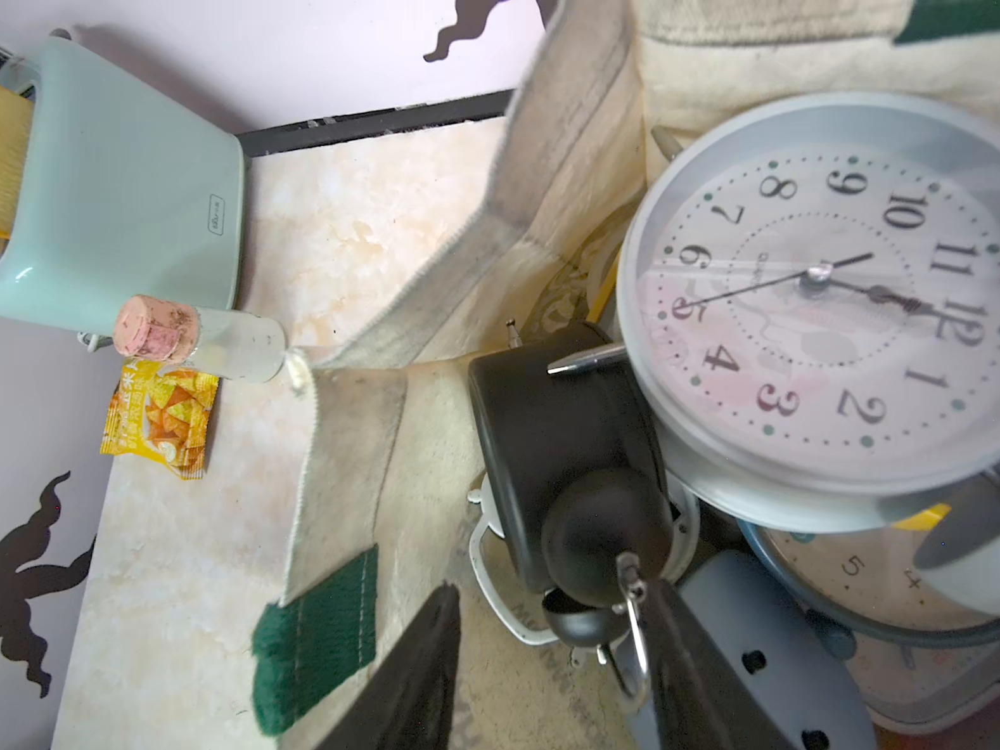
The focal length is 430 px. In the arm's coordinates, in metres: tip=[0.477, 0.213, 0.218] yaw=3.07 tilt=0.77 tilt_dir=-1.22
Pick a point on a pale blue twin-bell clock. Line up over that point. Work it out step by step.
Pale blue twin-bell clock: at (846, 290)
Spot straight below the gripper: (666, 518)
Error right in the image ~ 0.069 m
Error up in the image ~ 0.071 m
Image right, in the arm's axes = (cos(yaw), sin(yaw)) = (cos(3.07), sin(3.07)) = (-0.997, 0.072)
Image up, in the arm's axes = (-sin(yaw), cos(yaw)) = (-0.072, -0.997)
Move = error right * image right + error up * image up = 0.069 * (-0.997, 0.072) + 0.071 * (-0.072, -0.997) = (-0.074, -0.066) m
Goal = tip + move = (0.477, 0.213) + (-0.074, -0.066) = (0.403, 0.147) m
Length of the move = sqrt((-0.074)**2 + (-0.066)**2) = 0.099 m
Lined up before the move (within 0.02 m)? 0.099 >= 0.02, so no
